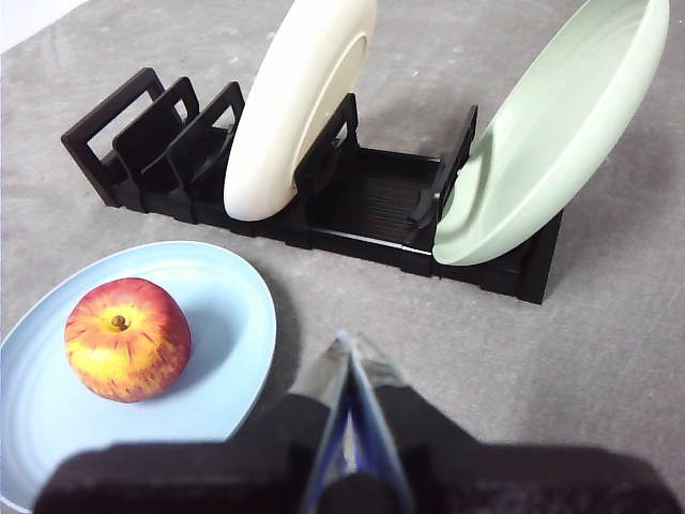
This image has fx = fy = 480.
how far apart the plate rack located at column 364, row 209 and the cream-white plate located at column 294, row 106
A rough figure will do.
approx. 15cm

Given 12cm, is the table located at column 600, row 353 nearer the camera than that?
no

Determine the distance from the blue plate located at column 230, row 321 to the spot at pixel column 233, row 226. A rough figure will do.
approx. 10cm

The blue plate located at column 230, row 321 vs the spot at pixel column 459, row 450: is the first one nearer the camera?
no

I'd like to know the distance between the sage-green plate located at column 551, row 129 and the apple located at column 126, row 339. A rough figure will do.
approx. 30cm

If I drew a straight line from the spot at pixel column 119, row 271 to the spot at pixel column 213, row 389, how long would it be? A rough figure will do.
approx. 14cm

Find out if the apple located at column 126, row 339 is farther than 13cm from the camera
yes

